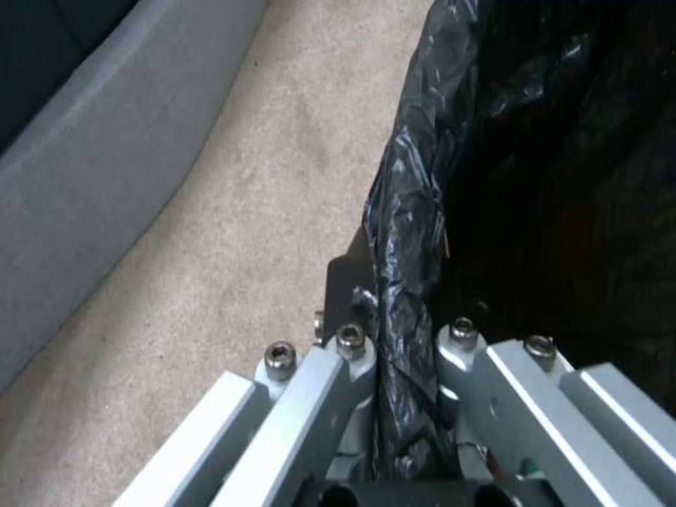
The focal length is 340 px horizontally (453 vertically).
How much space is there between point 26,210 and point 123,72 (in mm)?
169

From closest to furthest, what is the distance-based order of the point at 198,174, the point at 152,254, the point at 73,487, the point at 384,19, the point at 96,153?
the point at 73,487
the point at 96,153
the point at 152,254
the point at 198,174
the point at 384,19

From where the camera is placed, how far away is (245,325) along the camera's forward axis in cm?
44.9

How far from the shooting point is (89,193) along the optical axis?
448 mm

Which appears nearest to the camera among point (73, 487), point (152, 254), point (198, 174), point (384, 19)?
point (73, 487)

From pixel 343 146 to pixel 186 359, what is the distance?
33.1cm

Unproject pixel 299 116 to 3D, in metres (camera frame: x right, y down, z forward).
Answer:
(-0.066, -0.183, 0.606)

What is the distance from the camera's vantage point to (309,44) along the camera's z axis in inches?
27.45

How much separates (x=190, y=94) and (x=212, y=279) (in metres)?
0.244

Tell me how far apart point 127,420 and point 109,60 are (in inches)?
13.43

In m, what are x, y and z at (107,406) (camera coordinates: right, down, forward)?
(-0.293, 0.145, 0.433)

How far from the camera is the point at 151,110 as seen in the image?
494 mm

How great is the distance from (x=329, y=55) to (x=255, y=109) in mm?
166

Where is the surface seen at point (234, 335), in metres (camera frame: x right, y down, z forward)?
(-0.134, 0.078, 0.446)

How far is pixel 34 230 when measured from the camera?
40.4 centimetres

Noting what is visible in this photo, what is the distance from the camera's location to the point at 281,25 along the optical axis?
745 millimetres

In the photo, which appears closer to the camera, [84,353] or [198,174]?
[84,353]

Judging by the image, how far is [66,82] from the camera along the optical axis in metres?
0.409

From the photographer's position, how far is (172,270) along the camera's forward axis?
0.507 metres

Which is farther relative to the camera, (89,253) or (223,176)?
(223,176)

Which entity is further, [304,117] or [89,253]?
[304,117]

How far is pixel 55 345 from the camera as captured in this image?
485 millimetres

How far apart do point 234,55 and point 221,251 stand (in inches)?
13.05
